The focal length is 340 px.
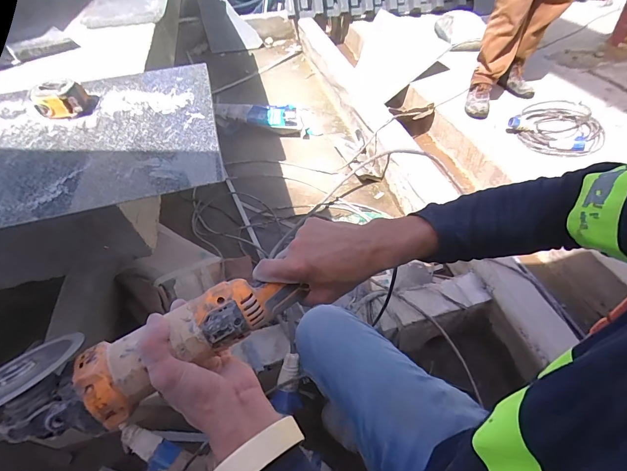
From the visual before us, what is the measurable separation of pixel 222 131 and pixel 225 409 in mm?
1737

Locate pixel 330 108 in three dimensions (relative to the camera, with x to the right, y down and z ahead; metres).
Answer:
(0.114, -0.834, 2.183)

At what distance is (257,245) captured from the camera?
1.300 m

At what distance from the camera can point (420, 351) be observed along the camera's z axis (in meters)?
1.009

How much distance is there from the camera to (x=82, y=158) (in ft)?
1.572

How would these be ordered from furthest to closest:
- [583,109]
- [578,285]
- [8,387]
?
[583,109]
[578,285]
[8,387]

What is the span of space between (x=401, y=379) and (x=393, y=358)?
0.115ft

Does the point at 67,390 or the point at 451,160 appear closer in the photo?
the point at 67,390

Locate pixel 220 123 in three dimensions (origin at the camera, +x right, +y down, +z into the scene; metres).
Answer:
(-0.503, -0.610, 1.845)

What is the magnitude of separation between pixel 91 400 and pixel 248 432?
0.142 metres

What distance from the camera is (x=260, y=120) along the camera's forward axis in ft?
6.192

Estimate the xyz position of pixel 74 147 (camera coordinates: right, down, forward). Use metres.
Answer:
(-0.344, -0.127, 0.501)

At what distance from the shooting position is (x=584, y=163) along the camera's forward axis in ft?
4.838

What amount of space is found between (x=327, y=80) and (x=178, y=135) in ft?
6.839

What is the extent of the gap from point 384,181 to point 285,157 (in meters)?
0.548

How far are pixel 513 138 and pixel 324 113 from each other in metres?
1.122

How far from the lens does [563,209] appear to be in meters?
0.339

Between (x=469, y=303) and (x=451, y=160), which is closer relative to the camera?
(x=469, y=303)

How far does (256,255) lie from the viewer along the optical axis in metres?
1.293

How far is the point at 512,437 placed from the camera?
0.251 metres

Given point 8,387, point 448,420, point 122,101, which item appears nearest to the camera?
point 8,387

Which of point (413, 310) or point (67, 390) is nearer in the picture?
point (67, 390)

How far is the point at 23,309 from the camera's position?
113.6 cm
